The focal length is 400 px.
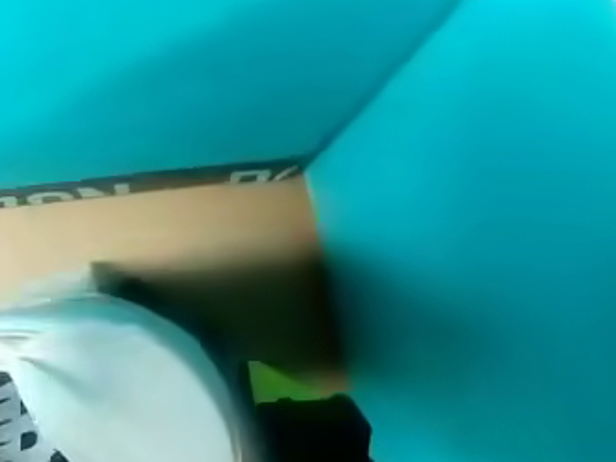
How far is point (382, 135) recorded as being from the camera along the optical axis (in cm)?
12.1

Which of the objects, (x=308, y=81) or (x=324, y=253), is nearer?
(x=308, y=81)

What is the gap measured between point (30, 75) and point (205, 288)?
0.362ft

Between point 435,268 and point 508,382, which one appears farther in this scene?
point 435,268

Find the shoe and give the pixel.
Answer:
[137, 453]

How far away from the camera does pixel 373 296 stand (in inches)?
5.63

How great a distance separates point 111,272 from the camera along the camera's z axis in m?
0.143

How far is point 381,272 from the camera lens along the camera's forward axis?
0.447 ft

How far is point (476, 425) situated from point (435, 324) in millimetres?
34

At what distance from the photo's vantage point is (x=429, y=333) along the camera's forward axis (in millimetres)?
115

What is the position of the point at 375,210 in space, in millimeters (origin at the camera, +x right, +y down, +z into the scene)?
(23, -7, 134)

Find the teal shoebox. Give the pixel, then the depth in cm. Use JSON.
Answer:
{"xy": [100, 6], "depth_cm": 5.2}

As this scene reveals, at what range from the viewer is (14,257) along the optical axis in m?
0.128

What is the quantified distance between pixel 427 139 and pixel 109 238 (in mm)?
123

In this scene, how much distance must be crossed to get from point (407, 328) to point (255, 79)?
3.50 inches

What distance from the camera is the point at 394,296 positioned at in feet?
0.430

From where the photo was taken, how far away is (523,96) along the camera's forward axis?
72 millimetres

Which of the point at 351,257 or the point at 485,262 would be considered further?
the point at 351,257

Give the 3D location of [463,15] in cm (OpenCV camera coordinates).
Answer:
(3.9, -4.8, 7.7)
